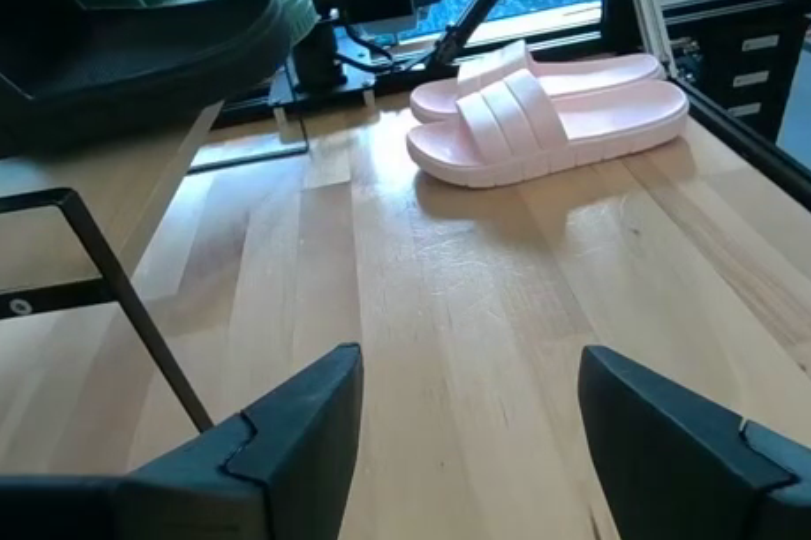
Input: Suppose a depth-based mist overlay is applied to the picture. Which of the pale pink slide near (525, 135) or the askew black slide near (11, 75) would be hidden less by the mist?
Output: The askew black slide.
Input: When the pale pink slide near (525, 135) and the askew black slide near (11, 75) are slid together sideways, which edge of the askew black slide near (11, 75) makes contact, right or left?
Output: Right.
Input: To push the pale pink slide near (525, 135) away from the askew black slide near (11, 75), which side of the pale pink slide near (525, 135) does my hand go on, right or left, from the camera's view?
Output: Left.
